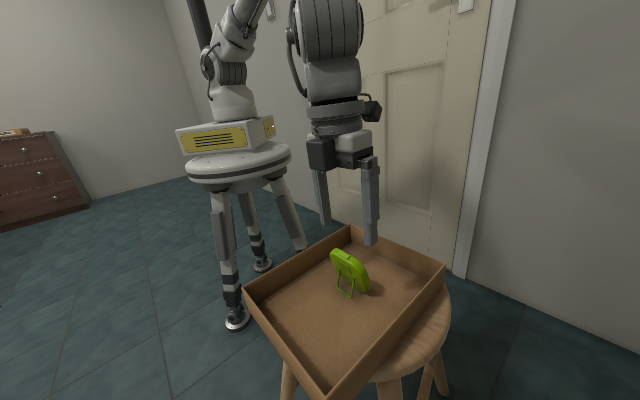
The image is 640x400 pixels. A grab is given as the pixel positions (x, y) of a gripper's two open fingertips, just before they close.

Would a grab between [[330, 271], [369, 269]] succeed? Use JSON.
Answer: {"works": true}

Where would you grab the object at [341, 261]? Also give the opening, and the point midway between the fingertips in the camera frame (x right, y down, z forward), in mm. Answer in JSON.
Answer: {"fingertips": [[324, 271], [374, 268]], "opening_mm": 78, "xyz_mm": [46, 111, 357]}

